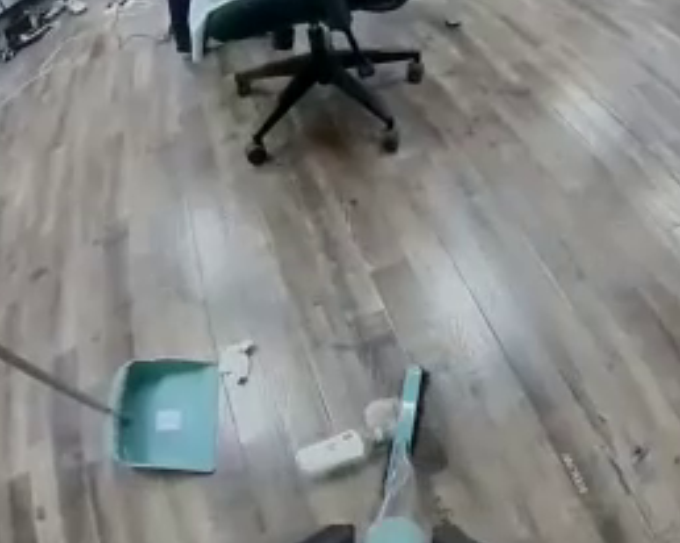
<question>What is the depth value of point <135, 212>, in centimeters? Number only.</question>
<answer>127.2</answer>
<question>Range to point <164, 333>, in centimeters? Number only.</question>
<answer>93.2</answer>
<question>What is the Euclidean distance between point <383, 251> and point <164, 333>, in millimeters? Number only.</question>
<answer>556</answer>
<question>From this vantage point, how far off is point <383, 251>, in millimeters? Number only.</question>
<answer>911</answer>
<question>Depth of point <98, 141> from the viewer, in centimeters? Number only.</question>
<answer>165.1</answer>
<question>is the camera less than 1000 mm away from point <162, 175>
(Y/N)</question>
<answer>N.</answer>
